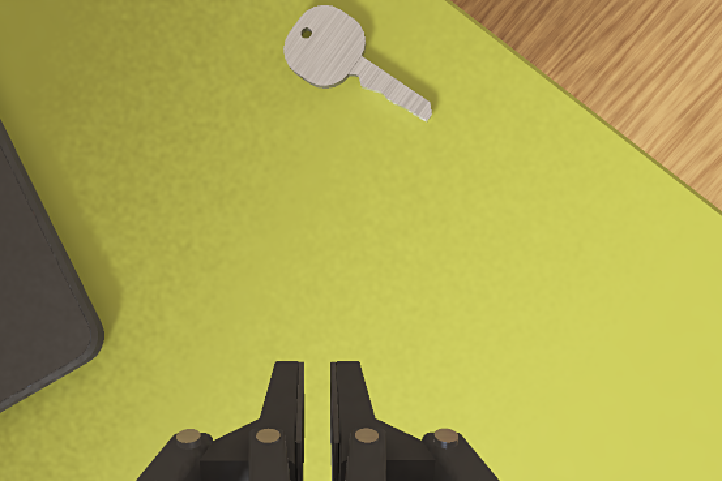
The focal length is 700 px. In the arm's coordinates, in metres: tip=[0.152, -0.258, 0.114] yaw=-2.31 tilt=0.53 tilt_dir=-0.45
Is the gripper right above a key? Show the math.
Key: at (344, 58)
Spot straight below the gripper: (352, 379)
Error right in the image ≈ -0.002 m
Error up in the image ≈ 0.112 m
Image right, in the arm's axes = (cos(yaw), sin(yaw)) = (cos(-2.31), sin(-2.31)) = (-0.674, -0.739)
Image up, in the arm's axes = (-sin(yaw), cos(yaw)) = (0.739, -0.674)
Move = error right × image right + error up × image up = -0.002 × (-0.674, -0.739) + 0.112 × (0.739, -0.674) = (0.084, -0.074) m
New position = tip + move = (0.152, -0.258) + (0.084, -0.074) = (0.236, -0.332) m
Distance to move = √(0.084² + (-0.074)²) = 0.112 m
Lined up (within 0.02 m)? 0.112 ≥ 0.02, so no
